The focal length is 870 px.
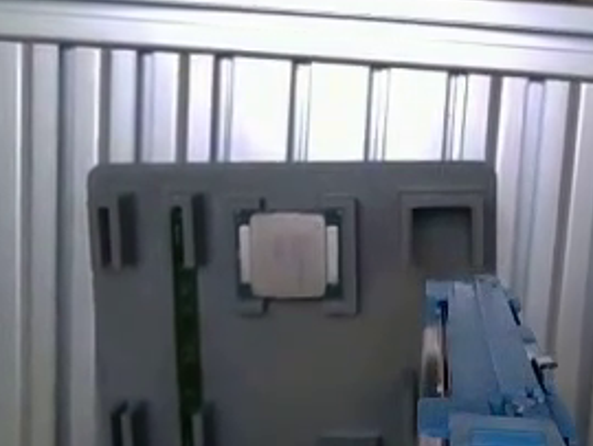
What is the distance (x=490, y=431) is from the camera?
128 mm

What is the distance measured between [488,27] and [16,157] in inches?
9.85

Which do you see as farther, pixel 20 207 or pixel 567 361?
pixel 20 207

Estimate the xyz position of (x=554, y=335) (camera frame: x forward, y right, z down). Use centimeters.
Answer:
(44.3, 13.5, 5.9)

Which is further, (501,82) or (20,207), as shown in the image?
(20,207)

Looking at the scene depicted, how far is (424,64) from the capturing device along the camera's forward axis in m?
0.44

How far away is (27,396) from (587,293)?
30.1cm

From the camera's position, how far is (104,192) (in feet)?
1.49

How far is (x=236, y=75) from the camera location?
1.489 ft

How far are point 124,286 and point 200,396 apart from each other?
6.9 cm

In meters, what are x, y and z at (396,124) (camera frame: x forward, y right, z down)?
(0.447, 0.052, -0.051)

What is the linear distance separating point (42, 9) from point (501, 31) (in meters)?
0.23

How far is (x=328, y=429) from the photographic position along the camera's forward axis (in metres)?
0.46

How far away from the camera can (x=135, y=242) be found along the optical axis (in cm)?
45.4

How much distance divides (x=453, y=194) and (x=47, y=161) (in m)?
0.21

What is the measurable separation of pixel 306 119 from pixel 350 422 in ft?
0.52

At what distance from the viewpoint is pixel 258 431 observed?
459 mm

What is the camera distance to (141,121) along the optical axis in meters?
0.46

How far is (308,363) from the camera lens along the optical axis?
0.45 m

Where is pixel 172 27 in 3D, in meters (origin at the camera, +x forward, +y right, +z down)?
(0.455, -0.061, -0.098)
